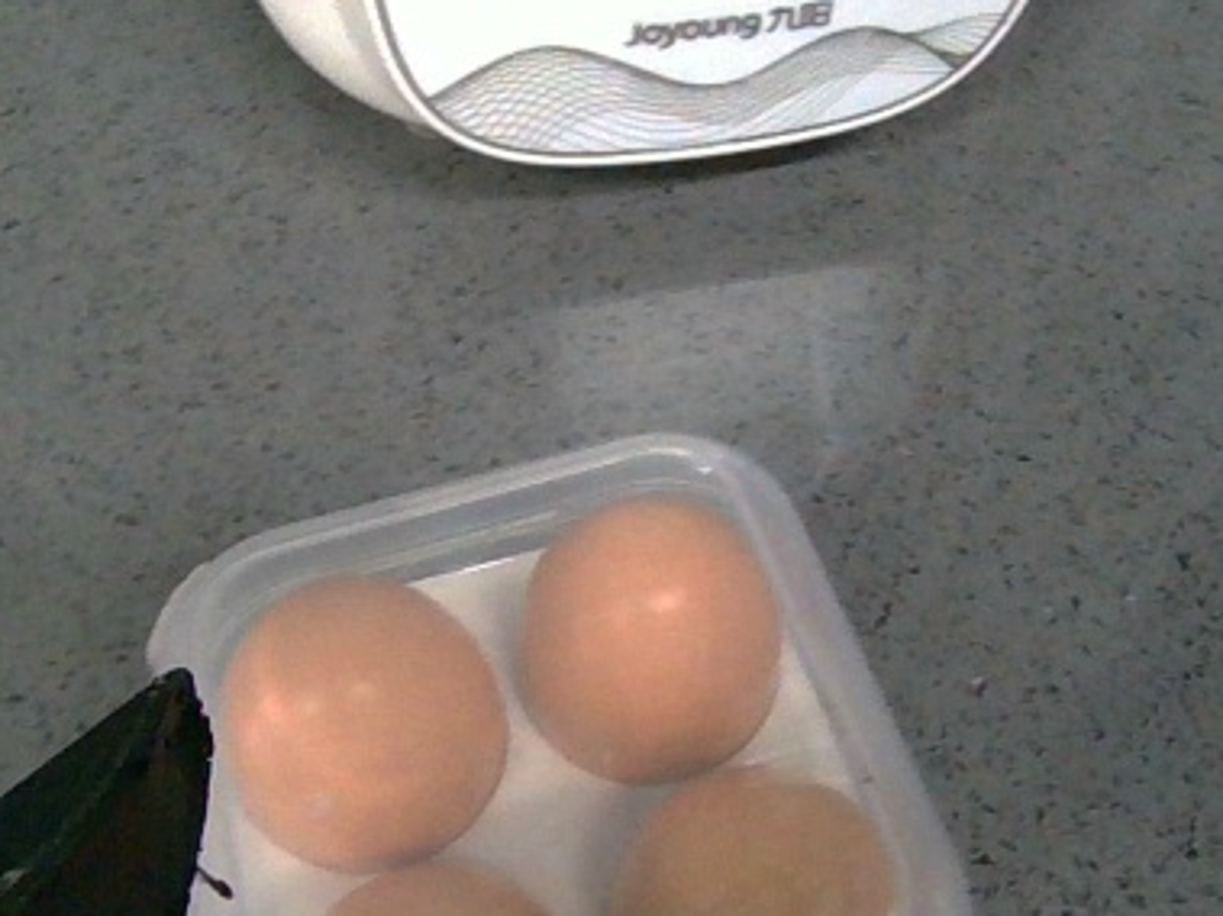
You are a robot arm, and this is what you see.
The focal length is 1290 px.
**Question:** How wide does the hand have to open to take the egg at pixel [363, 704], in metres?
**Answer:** Just about 0.037 metres.

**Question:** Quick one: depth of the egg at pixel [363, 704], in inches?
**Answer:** Estimated at 6.8 inches.

